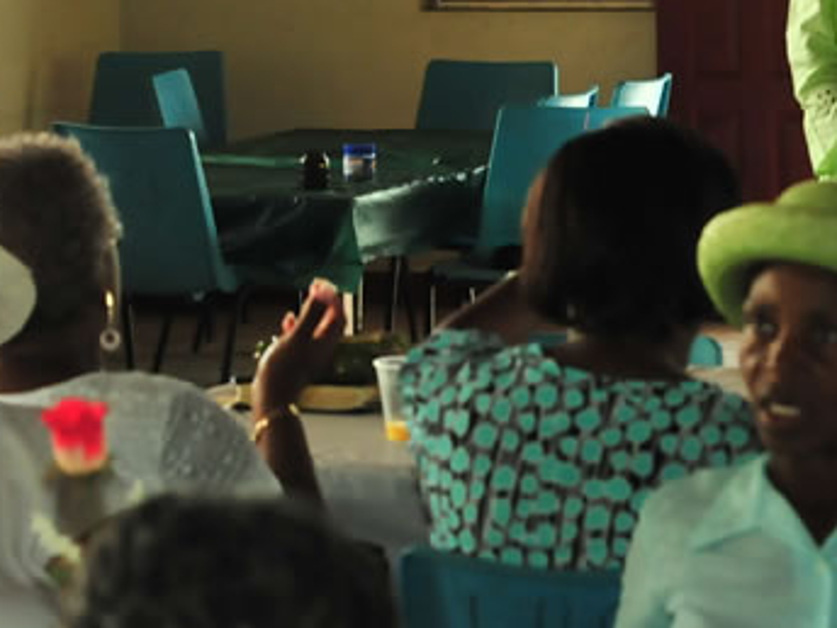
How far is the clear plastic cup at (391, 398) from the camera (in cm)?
387.1
